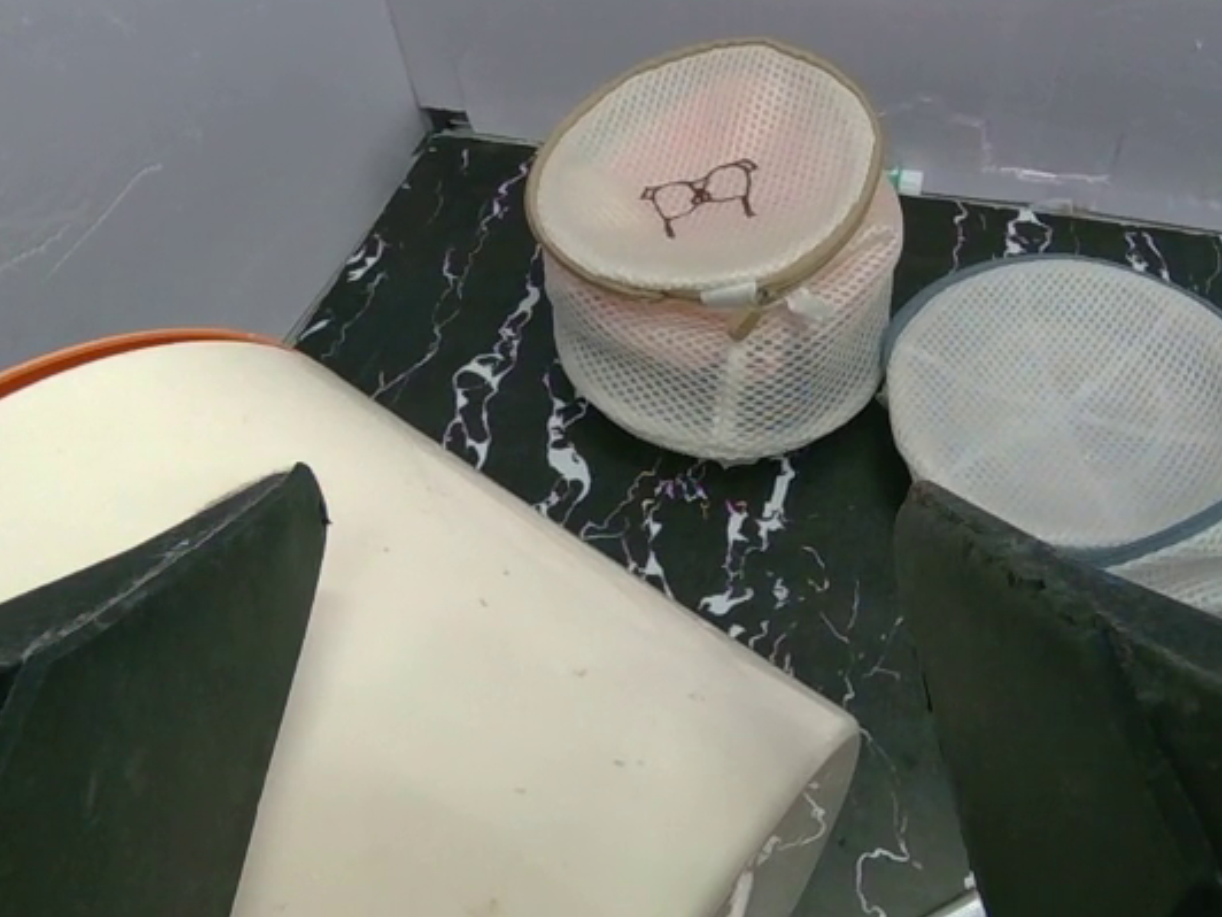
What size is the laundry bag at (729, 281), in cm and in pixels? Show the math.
Actual size ≈ 20.2 cm
Edges: (678, 52), (768, 454)
Apparent size = √((768 − 678)² + (454 − 52)²) = 412 px
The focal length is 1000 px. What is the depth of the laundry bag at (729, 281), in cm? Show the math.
Depth = focal length × actual size / apparent size = 1000 × 20.2 / 412 = 49.0 cm
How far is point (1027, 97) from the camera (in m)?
0.547
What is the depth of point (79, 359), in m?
0.209
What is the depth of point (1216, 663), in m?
0.078
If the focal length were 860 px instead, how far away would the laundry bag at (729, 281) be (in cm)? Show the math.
Depth = focal length × actual size / apparent size = 860 × 20.2 / 412 = 42.2 cm
